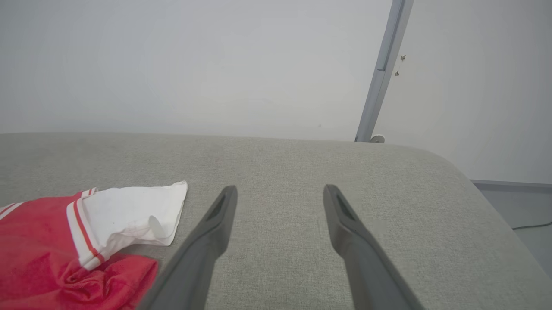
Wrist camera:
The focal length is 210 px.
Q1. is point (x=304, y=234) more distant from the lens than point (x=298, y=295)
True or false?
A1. true

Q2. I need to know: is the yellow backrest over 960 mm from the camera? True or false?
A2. This photo doesn't show any yellow backrest.

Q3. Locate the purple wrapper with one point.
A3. There isn't a purple wrapper in this view.

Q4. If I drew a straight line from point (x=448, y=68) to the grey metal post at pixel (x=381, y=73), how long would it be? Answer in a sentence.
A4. Point (x=448, y=68) and the grey metal post at pixel (x=381, y=73) are 174 mm apart.

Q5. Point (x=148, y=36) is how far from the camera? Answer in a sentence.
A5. The picture puts point (x=148, y=36) at a depth of 452 mm.

